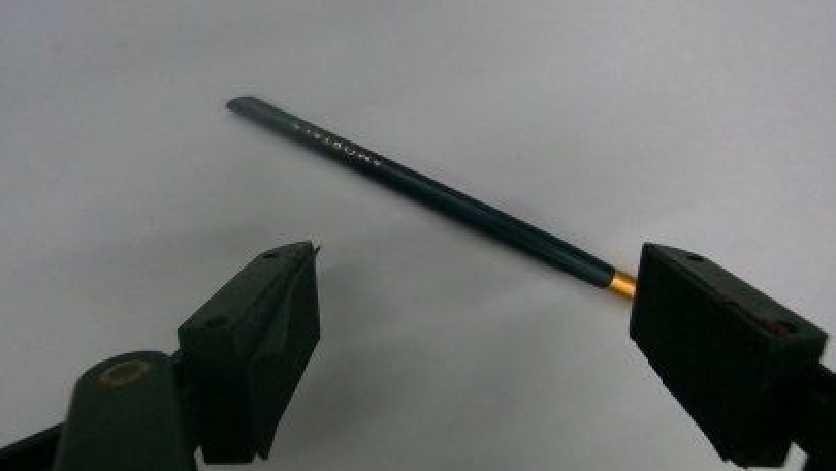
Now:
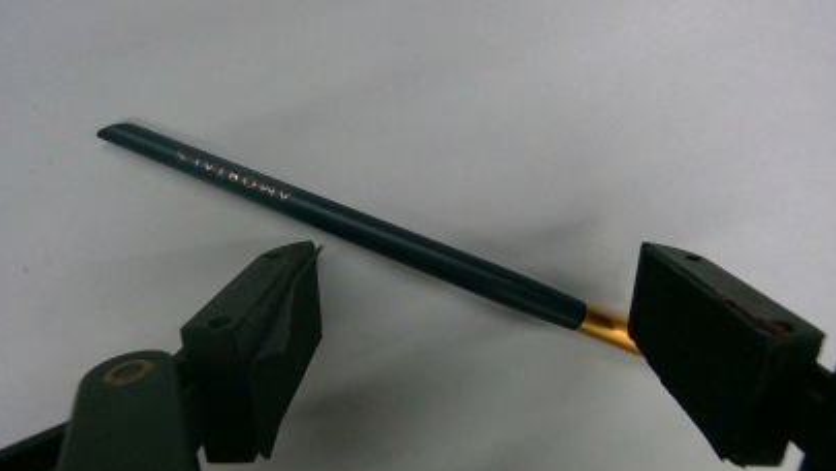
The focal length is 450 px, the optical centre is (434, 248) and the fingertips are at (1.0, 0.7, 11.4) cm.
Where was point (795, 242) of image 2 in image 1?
[776, 224]
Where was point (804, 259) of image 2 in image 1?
[783, 238]
